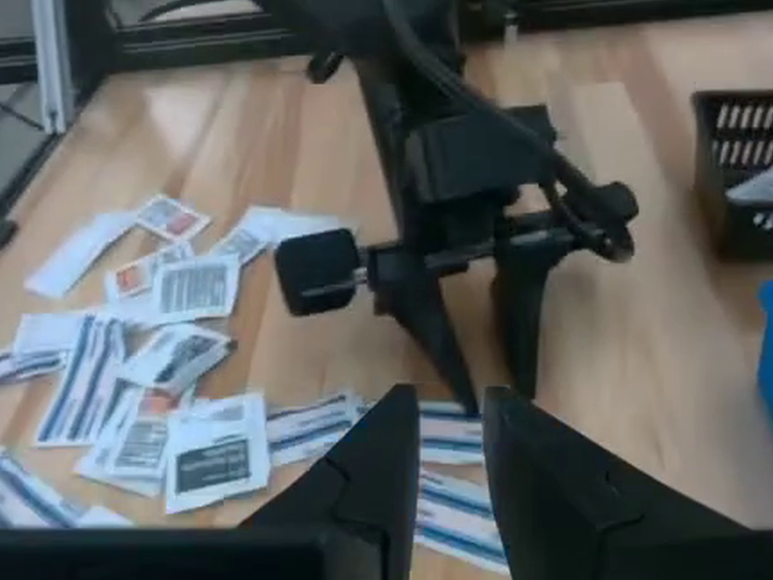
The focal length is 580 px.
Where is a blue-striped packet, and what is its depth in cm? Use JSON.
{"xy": [86, 394], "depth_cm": 32.7}
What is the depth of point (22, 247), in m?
0.419
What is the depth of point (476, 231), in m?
0.288
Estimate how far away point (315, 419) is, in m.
0.304
